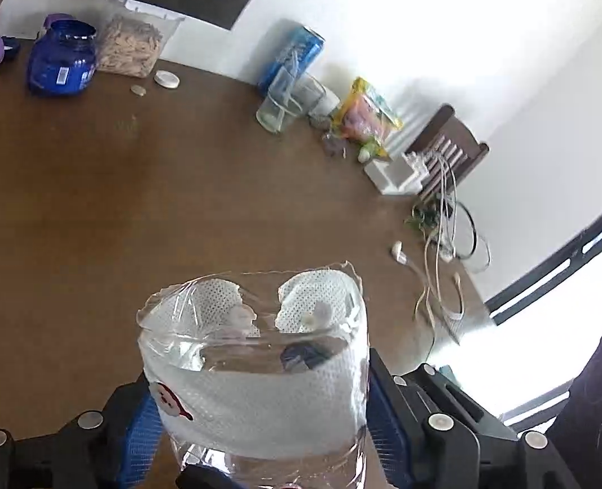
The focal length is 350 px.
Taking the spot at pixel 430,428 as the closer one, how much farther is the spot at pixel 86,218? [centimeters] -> 18.2 centimeters
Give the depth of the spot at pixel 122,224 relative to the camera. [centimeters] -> 27.8 centimeters
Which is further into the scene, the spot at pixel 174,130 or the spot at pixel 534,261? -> the spot at pixel 534,261
